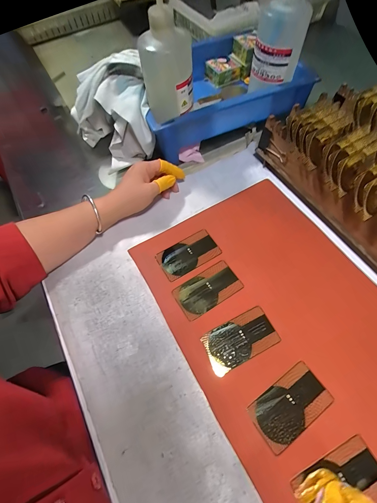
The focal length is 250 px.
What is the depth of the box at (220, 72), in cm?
49.1
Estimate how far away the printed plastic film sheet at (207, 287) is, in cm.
32.5
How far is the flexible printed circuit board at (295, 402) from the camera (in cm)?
26.3
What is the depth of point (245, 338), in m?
0.293
